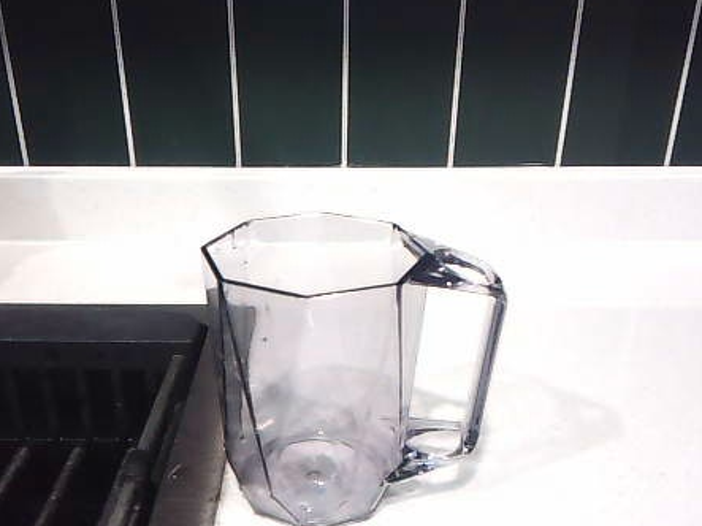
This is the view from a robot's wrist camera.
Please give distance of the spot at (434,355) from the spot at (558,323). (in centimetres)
8.7 centimetres
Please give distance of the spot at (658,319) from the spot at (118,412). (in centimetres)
32.4 centimetres
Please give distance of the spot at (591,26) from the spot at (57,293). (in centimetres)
39.6 centimetres
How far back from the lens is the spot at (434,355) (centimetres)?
39.4 centimetres
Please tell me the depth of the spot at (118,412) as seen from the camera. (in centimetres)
40.6 centimetres
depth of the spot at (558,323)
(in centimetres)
43.2 centimetres
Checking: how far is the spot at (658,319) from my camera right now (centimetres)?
44.2 centimetres
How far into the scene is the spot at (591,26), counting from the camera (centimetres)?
50.8 centimetres
